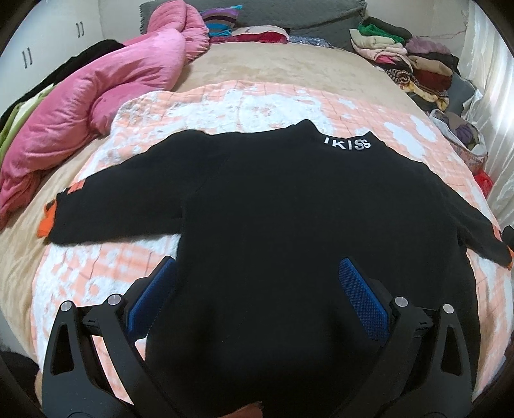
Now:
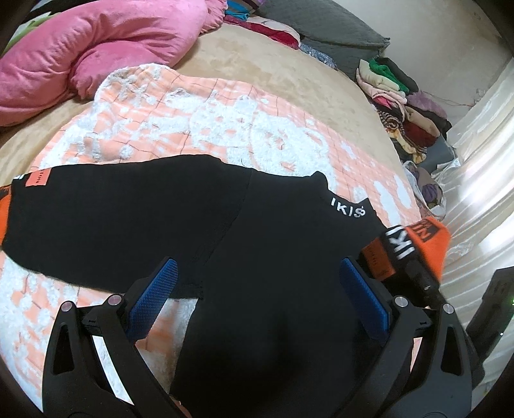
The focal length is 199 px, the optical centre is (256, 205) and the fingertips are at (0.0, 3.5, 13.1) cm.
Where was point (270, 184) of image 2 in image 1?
[254, 138]
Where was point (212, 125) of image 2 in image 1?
[205, 116]
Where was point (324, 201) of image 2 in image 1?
[317, 142]
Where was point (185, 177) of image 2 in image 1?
[176, 148]
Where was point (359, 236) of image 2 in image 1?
[366, 165]
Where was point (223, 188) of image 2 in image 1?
[208, 148]
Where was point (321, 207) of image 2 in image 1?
[314, 147]
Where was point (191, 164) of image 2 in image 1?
[179, 138]
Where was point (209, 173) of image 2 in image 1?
[195, 140]
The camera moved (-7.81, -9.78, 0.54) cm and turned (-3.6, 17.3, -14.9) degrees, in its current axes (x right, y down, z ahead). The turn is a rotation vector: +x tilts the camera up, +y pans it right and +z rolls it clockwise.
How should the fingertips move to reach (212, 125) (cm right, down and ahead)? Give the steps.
In image 1: (205, 116)
Lens distortion: too large to triangulate
Depth by eye ≈ 29.9 cm
Right of the camera ≈ -7.2 cm
Down from the camera ≈ -13.0 cm
Offset = (right, down, depth) − fingertips = (-7.2, -13.0, 29.9) − (0.0, 3.5, 13.1) = (-7.2, -16.5, 16.8) cm
Would the fingertips close on that exact spot? no
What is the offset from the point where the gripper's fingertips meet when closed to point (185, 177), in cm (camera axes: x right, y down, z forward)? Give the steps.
In image 1: (176, 148)
Lens distortion: too large to triangulate
Depth by eye ≈ 19.5 cm
Right of the camera ≈ -7.3 cm
Down from the camera ≈ -2.8 cm
Offset = (right, down, depth) − fingertips = (-7.3, -2.8, 19.5) − (0.0, 3.5, 13.1) = (-7.3, -6.3, 6.4) cm
Would the fingertips close on that exact spot? no
